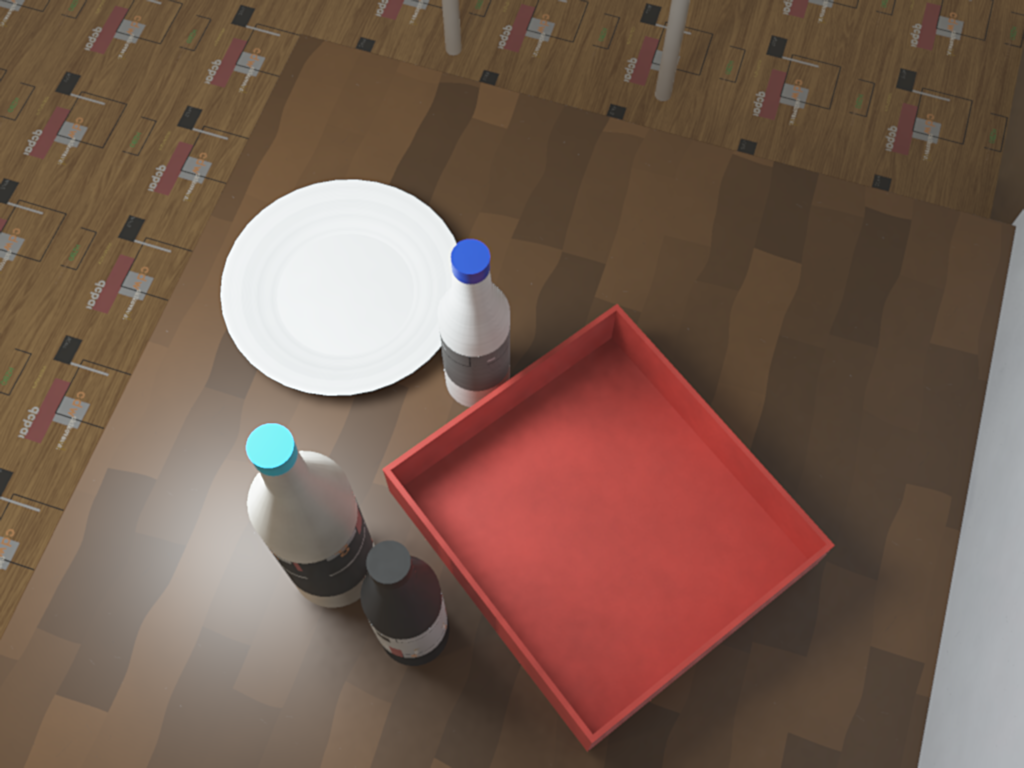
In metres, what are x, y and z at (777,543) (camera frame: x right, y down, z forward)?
(0.234, 0.140, 1.034)

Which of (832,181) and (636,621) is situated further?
(832,181)

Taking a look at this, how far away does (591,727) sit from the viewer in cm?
97.2

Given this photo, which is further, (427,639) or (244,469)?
(244,469)

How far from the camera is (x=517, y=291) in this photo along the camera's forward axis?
3.726 feet

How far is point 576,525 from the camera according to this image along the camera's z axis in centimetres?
104.0

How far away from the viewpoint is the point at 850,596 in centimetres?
101.8

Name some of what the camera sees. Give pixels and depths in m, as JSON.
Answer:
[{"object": "bottle", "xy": [308, 518], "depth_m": 0.823}]

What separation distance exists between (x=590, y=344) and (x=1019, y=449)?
1.232 feet

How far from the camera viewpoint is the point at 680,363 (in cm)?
110.6

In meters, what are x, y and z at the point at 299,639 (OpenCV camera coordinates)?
(-0.182, 0.218, 1.003)

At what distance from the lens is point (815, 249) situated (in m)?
1.154

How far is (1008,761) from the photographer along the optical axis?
0.777m

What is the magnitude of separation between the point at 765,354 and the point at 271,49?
1.311 m

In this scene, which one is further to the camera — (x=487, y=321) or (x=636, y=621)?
(x=636, y=621)

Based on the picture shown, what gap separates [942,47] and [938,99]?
0.115 m

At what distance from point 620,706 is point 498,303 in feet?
1.149

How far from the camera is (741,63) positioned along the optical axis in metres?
2.074
